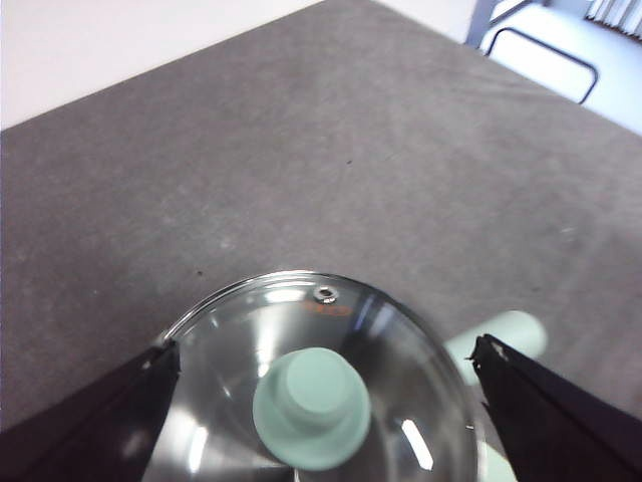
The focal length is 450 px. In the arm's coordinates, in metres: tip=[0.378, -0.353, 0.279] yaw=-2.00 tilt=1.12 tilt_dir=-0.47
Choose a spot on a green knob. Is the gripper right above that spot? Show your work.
Green knob: at (310, 407)
Where the gripper would land: (316, 455)
Error right in the picture ≈ -0.005 m
Error up in the picture ≈ 0.010 m
Picture right, in the arm's axes = (cos(yaw), sin(yaw)) = (cos(-2.00), sin(-2.00)) = (-0.416, -0.909)
Picture up, in the arm's axes = (-sin(yaw), cos(yaw)) = (0.909, -0.416)
Move = error right · picture right + error up · picture up = -0.005 · (-0.416, -0.909) + 0.010 · (0.909, -0.416) = (0.011, 0.000) m
Target = tip + move = (0.378, -0.353) + (0.011, 0.000) = (0.389, -0.353) m
Length of the move = √(0.011² + 0.000²) = 0.011 m
Lined up (within 0.02 m)? 0.011 < 0.02, so yes
